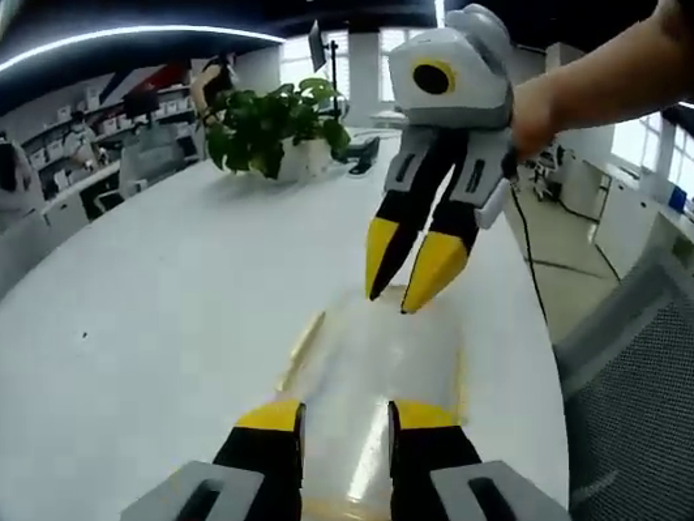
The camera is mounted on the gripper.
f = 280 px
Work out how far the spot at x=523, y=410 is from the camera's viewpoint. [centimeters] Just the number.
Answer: 18.6
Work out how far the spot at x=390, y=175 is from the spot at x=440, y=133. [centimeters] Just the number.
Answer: 4.9
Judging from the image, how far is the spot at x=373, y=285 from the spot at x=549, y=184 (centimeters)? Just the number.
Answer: 410.2
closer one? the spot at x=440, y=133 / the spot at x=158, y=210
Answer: spot at x=440, y=133
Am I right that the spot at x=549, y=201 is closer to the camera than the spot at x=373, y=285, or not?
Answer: No.
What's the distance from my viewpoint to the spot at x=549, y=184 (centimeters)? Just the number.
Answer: 297.9
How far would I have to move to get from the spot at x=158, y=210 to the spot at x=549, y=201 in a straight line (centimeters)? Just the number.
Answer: 410.5
